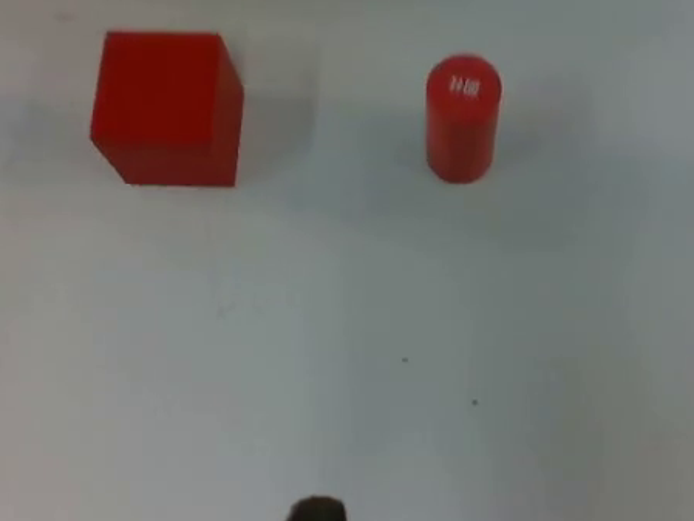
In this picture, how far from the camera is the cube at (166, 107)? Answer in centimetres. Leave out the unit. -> 38.5
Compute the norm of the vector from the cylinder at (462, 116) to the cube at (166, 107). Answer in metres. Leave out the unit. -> 0.119
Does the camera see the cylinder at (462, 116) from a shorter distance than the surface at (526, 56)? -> Yes.
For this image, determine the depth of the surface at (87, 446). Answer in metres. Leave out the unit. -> 0.387
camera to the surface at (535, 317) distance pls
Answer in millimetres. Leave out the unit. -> 388
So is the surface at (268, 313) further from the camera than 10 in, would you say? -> Yes.
